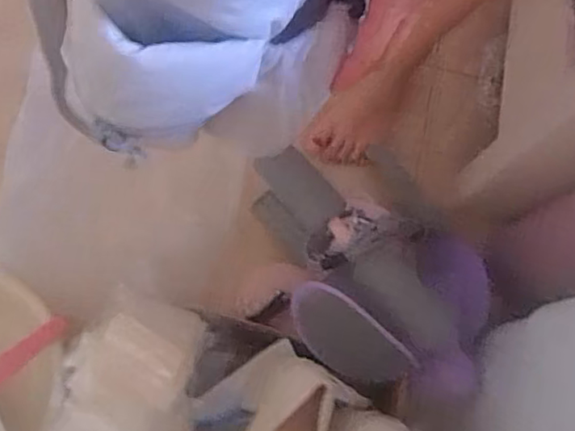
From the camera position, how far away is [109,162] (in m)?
0.741

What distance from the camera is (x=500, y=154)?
28.07 inches

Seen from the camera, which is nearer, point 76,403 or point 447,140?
point 76,403

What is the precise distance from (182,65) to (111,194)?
1.605 ft

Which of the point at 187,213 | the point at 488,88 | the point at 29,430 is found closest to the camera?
the point at 29,430

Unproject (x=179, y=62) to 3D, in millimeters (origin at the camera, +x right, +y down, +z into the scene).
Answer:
(-54, -76, 282)

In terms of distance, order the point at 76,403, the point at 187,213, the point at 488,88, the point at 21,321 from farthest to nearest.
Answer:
the point at 488,88 > the point at 187,213 > the point at 21,321 > the point at 76,403

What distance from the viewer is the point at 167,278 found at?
2.422 ft

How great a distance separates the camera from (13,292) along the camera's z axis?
708 millimetres

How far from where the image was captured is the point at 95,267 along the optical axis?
2.304 feet

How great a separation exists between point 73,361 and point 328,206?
31.1cm

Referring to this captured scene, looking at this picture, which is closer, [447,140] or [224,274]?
[224,274]

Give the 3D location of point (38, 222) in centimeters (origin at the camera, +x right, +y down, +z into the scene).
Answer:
(-32.8, 0.9, 73.2)

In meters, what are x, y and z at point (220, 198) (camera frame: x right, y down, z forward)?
(-0.093, -0.023, 0.786)

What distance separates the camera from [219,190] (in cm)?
78.9

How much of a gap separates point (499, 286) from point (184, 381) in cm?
38.4

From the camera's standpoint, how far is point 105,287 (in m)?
0.700

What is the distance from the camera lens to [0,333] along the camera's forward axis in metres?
0.693

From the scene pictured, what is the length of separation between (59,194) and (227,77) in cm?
51.8

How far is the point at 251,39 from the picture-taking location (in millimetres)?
302

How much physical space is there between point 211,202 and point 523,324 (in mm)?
386

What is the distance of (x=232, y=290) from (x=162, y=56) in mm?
506

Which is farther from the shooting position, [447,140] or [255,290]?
[447,140]
